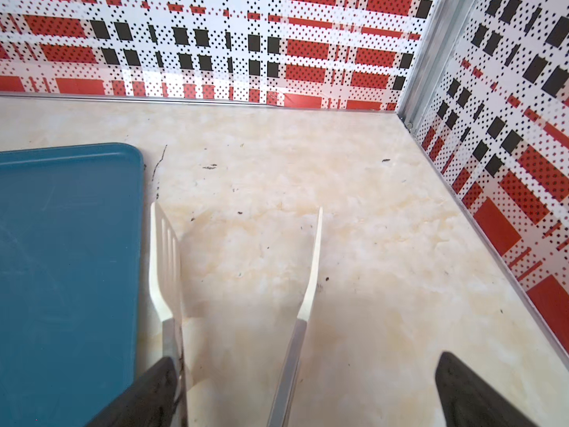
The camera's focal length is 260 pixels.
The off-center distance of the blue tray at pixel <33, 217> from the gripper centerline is 24.0 centimeters to the left.
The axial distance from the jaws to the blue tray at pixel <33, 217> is 15.4 centimeters.
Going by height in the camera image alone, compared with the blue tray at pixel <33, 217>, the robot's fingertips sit lower.
